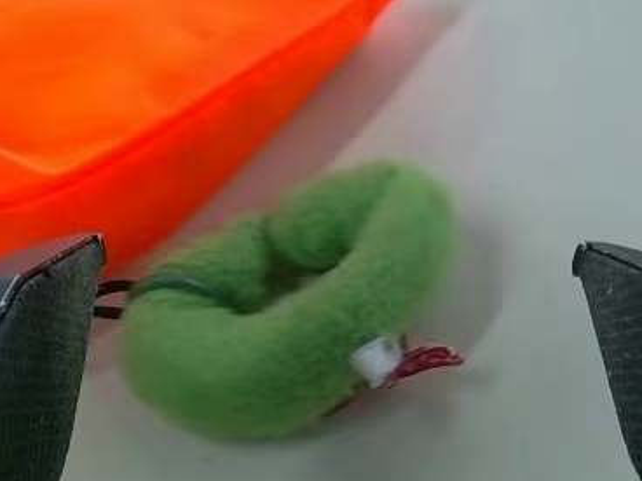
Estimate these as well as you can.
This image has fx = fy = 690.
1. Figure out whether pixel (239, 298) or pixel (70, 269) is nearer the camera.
pixel (70, 269)
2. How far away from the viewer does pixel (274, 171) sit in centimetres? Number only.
18.8
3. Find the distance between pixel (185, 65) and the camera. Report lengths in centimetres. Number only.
17.7
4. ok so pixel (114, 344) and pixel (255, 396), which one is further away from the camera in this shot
pixel (114, 344)
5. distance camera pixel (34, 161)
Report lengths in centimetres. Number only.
15.1
